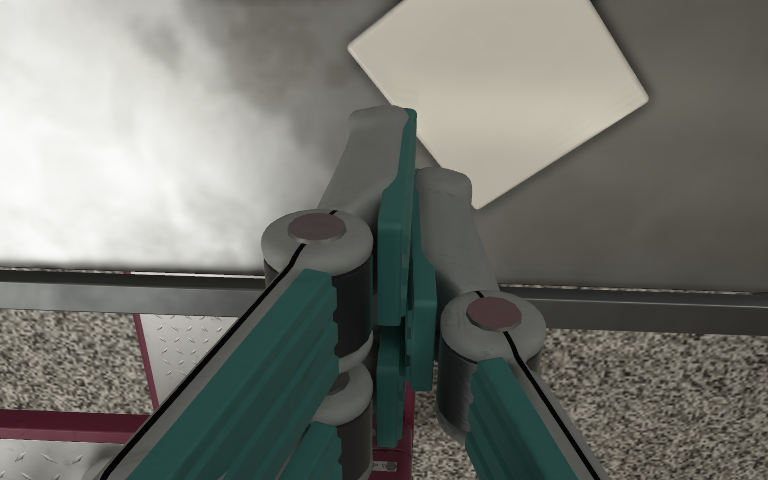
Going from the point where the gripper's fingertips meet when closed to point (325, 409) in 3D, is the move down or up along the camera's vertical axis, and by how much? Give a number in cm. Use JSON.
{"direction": "down", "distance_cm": 2.4}

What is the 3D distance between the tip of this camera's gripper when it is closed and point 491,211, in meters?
0.311

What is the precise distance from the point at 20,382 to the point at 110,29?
5.183ft

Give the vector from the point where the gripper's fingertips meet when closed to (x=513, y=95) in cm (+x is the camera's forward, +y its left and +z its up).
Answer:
(25.6, -6.9, 8.3)

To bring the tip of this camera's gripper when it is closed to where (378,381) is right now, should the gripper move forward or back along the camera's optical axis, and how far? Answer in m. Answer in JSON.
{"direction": "back", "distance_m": 0.024}

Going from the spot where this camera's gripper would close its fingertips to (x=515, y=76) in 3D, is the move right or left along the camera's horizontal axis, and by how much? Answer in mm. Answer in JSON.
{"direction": "right", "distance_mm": 69}

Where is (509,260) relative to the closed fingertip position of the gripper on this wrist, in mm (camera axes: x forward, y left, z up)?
(322, -79, -13)

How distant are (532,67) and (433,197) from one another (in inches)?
10.94

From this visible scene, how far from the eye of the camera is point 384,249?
9.6 centimetres

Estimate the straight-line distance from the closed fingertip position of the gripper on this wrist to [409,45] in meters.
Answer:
0.268

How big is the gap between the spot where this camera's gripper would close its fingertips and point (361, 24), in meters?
0.276

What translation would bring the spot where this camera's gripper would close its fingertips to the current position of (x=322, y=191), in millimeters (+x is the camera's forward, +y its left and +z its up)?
(302, 44, 32)

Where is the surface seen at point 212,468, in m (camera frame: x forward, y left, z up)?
(0.062, 0.015, -0.021)

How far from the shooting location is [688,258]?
448 mm

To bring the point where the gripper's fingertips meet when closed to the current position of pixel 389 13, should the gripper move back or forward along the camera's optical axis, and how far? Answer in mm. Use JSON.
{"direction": "forward", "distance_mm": 238}

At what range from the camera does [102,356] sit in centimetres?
164.0

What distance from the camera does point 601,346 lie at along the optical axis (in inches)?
61.37

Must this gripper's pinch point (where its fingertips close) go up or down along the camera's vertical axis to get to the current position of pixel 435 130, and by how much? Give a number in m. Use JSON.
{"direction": "up", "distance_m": 0.065}

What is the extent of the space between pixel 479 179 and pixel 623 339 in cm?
125.7

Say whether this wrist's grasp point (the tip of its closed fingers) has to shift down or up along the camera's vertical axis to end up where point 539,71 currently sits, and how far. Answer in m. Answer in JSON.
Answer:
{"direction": "up", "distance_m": 0.095}
